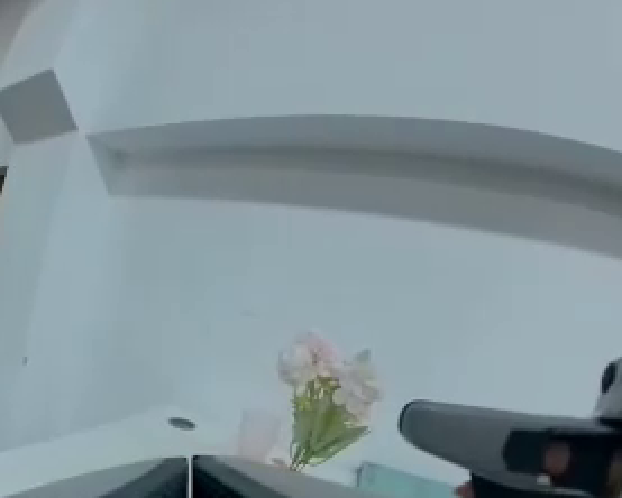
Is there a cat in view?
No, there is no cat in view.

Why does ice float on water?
Ice floats because it is less dense than liquid water.

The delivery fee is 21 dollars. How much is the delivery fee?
21 dollars

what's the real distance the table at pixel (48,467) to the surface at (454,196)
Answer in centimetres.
About 94.4 centimeters

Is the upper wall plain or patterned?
The upper wall is plain, with no visible pattern.

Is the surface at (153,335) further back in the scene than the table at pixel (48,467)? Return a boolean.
True

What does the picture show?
A tilted view shows pale pink flowers with green leaves against a pale wall with a long recessed niche, with dark gripper parts along the bottom and a dark grey object at the right.

